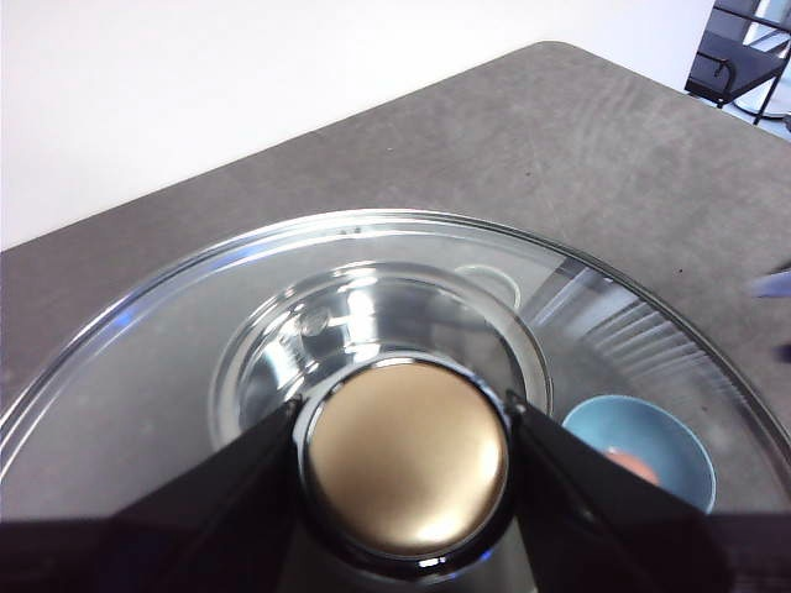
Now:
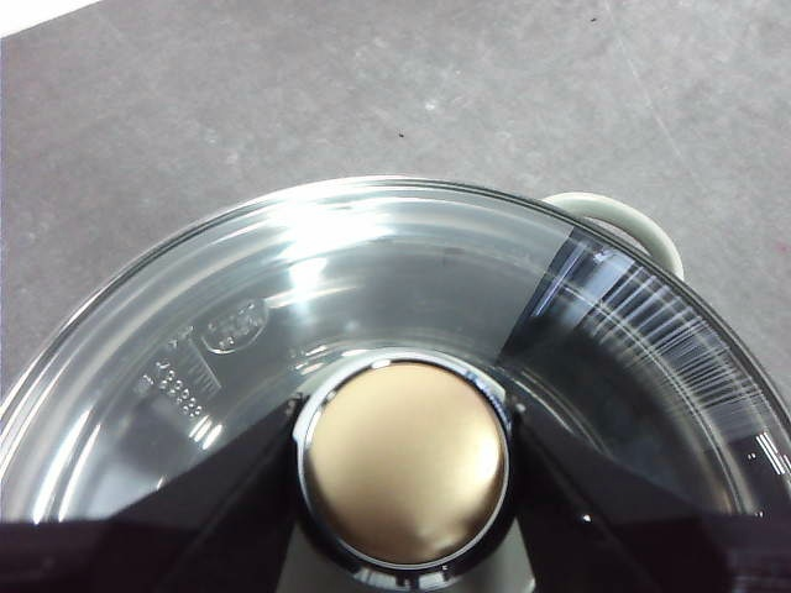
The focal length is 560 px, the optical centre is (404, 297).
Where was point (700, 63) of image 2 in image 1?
[593, 199]
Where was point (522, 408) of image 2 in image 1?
on the gripper
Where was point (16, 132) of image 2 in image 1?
[177, 239]
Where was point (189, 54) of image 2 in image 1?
[278, 196]
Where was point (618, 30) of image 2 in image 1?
[543, 180]
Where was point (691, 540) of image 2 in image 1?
on the gripper
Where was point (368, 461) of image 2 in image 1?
moved
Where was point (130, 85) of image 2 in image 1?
[243, 213]
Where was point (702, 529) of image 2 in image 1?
on the gripper
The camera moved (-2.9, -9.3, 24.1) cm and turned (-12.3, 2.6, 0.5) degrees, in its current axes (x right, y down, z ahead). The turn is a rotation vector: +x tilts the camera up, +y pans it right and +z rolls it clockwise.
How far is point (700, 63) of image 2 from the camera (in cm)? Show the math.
Match in image 1: (593, 199)
Lens distortion: small
With the camera's turn undone = (593, 199) rotated by (12.3, -2.6, -0.5) degrees = (575, 69)
Shift in x = 575 - 700 = -125 px
Pixels from centre = 575 - 404 = 171 px
Depth = (focal length × move right - pixels from centre × move ahead) / shift = (560 × (-2.9) - 171 × 24.1) / (-125) = (-1624 - 4121.1) / (-125) = -5745.1 / (-125) = 46.0 cm
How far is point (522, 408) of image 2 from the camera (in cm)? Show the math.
Match in image 1: it moves with the camera, so can't triangulate
Depth ≈ 11.9 cm
